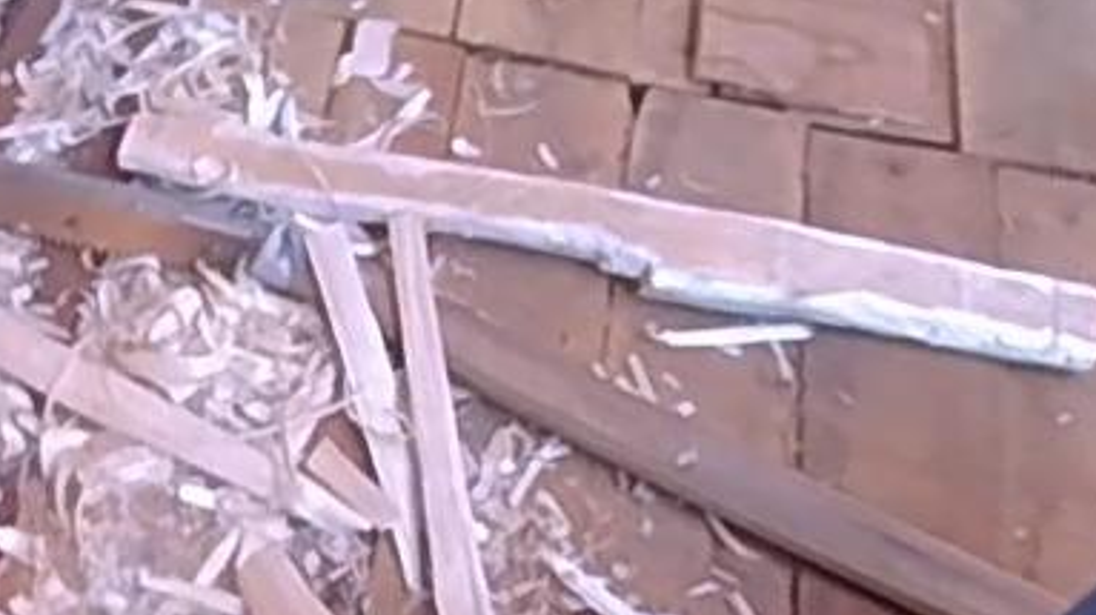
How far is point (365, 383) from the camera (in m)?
0.69
